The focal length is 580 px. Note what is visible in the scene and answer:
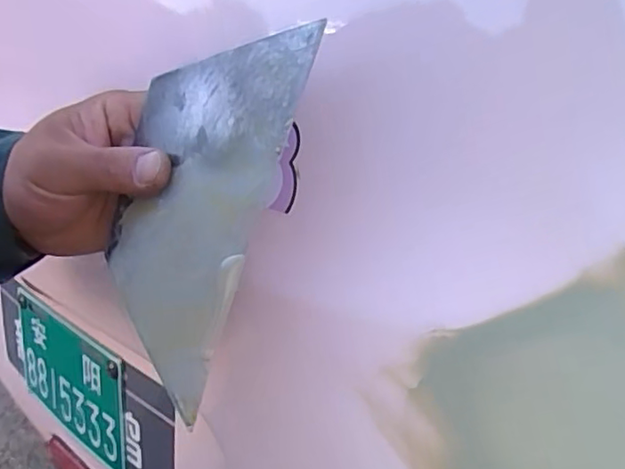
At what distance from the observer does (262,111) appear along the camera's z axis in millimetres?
249

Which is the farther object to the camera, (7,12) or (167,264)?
(7,12)

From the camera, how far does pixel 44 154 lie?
0.29 m

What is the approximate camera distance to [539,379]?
0.780ft

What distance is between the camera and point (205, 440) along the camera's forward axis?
1.234 feet

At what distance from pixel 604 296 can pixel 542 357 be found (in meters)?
0.03

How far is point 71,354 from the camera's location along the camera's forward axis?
51.5 centimetres

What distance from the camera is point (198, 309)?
25.9 cm

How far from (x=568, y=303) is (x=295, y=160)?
0.482ft

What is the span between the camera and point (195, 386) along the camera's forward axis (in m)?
0.26

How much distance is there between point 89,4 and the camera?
1.21 meters

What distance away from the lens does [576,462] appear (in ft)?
0.77

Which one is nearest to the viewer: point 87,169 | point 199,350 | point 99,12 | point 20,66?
point 199,350

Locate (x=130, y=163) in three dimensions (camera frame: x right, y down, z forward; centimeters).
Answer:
(-8.9, -3.4, 28.4)

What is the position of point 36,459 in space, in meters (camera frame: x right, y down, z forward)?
(-0.508, 0.413, 1.071)

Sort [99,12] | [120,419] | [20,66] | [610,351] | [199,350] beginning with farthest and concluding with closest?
[20,66]
[99,12]
[120,419]
[199,350]
[610,351]

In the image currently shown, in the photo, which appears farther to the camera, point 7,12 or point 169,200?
point 7,12

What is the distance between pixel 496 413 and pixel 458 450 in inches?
1.00

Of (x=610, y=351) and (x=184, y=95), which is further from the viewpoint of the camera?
(x=184, y=95)

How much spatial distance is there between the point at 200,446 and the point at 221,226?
193 mm

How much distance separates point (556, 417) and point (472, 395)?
0.03m

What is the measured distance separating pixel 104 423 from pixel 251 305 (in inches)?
10.33

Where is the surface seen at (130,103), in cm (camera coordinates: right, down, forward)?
(-9.8, -7.0, 31.3)
